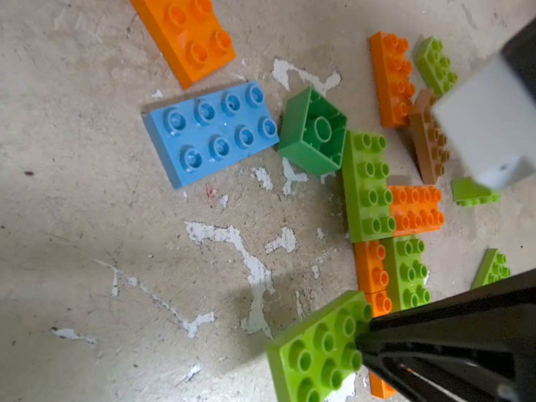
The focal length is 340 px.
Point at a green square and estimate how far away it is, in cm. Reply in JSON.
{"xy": [311, 352], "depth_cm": 14.4}
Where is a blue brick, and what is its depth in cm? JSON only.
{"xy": [213, 130], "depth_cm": 15.7}
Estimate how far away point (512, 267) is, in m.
0.395
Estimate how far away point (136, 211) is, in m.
0.144
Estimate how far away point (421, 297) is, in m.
0.230
